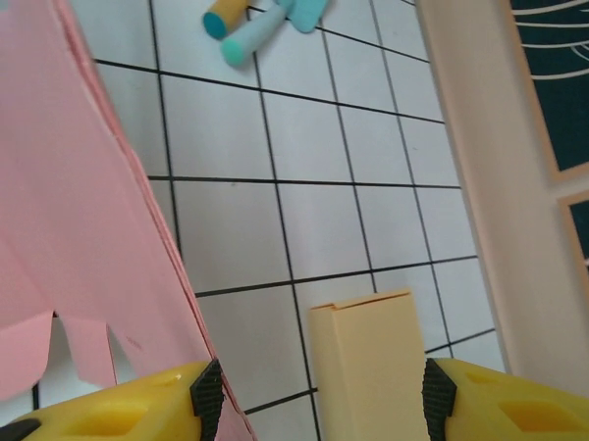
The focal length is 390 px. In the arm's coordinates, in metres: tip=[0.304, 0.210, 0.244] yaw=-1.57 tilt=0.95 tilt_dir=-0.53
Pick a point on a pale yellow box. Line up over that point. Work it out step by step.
Pale yellow box: at (367, 343)
Going straight down, the gripper lands at: (132, 374)
Offset right in the picture: about 0.183 m
Offset up in the picture: about 0.022 m
Picture right, in the arm's axes = (cos(yaw), sin(yaw)) = (cos(-1.57), sin(-1.57)) = (0.001, -1.000)
Picture up, in the arm's axes = (-sin(yaw), cos(yaw)) = (1.000, 0.001)
Move = offset right * picture right + offset up * picture up = 0.183 * (0.001, -1.000) + 0.022 * (1.000, 0.001) = (0.022, -0.183) m
New position = tip + move = (0.304, 0.210) + (0.022, -0.183) = (0.326, 0.027) m
Distance to move = sqrt(0.022^2 + (-0.183)^2) = 0.184 m
Already lined up (within 0.02 m)? 0.184 >= 0.02, so no
